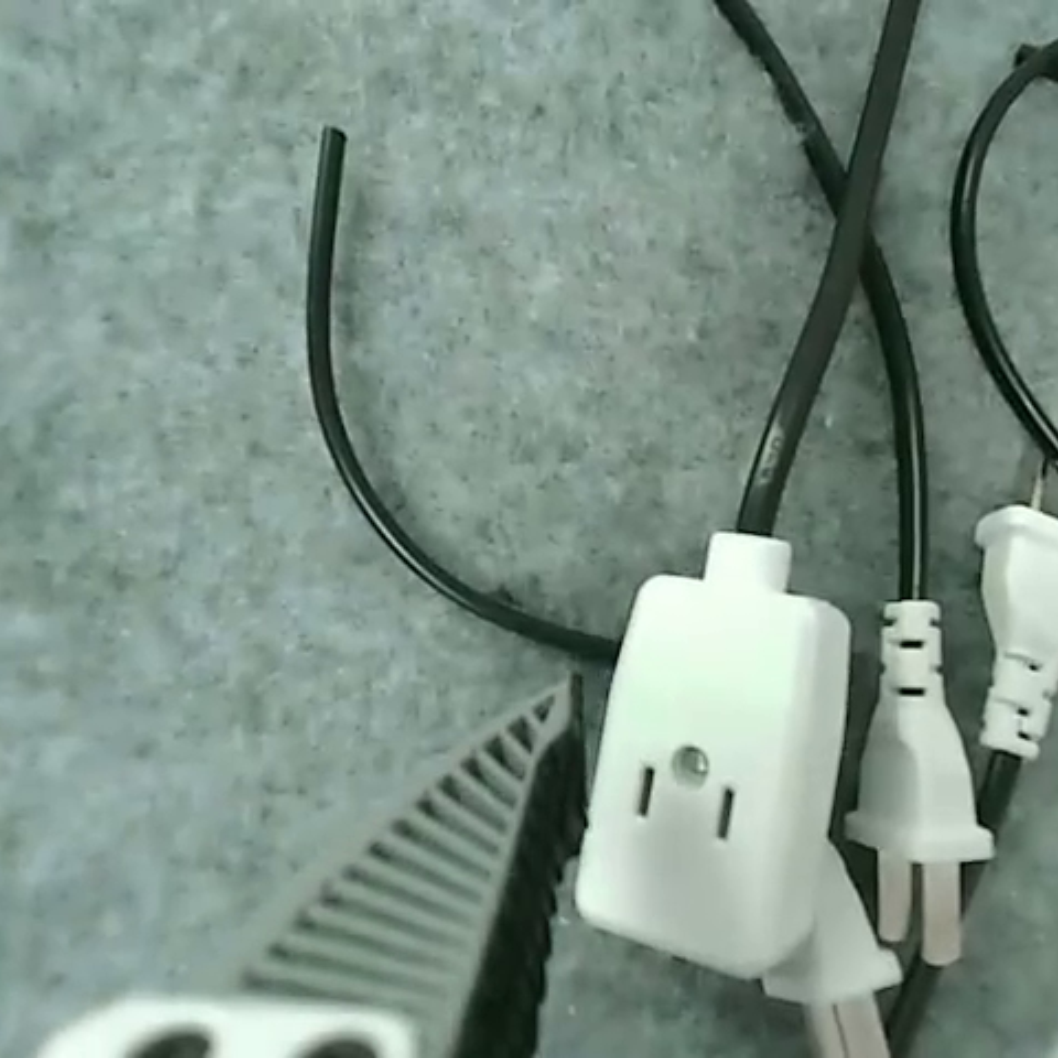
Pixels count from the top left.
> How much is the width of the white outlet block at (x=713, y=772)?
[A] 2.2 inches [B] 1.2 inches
B
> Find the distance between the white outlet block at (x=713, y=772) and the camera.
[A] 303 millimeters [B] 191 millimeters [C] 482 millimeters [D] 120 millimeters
D
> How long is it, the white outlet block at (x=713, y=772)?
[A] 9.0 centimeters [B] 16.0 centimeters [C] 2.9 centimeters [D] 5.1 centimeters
D
